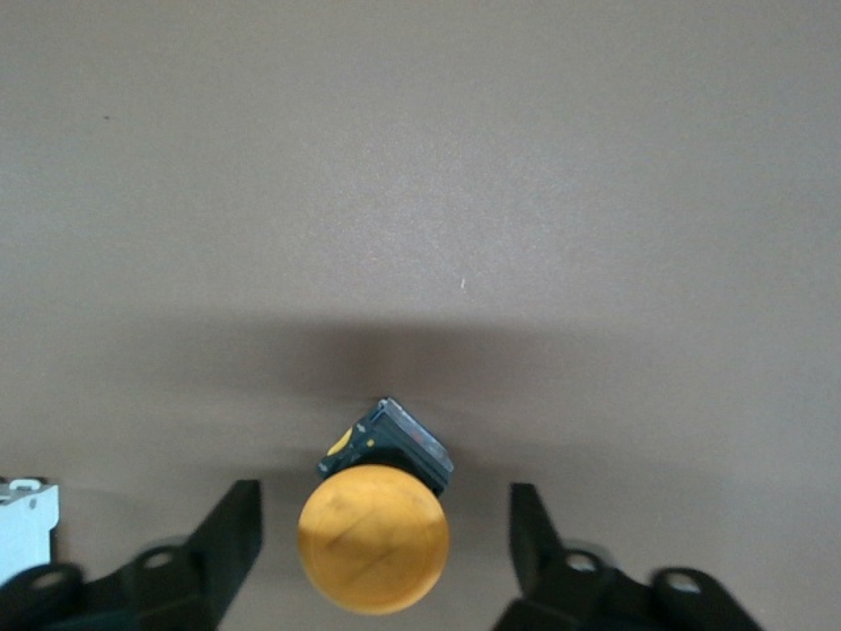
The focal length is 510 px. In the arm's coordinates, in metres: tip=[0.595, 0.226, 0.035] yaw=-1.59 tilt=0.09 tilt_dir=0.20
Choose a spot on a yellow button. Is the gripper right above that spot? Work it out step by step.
Yellow button: pixel (373, 539)
Spot straight below the gripper: (390, 502)
Gap right in the picture: about -0.001 m
Gap up in the picture: about 0.006 m, ignoring height (the point only appears below the landing spot because of the viewpoint)
Picture right, in the arm's axes = (cos(yaw), sin(yaw)) = (cos(-1.59), sin(-1.59)) = (-0.019, -1.000)
Picture up, in the arm's axes = (-sin(yaw), cos(yaw)) = (1.000, -0.019)
Move = gap right * picture right + gap up * picture up = -0.001 * (-0.019, -1.000) + 0.006 * (1.000, -0.019) = (0.006, 0.001) m
New position = tip + move = (0.595, 0.226) + (0.006, 0.001) = (0.601, 0.227) m
Distance to move = sqrt(0.006^2 + 0.001^2) = 0.006 m
Lined up (within 0.02 m)? 0.006 < 0.02, so yes
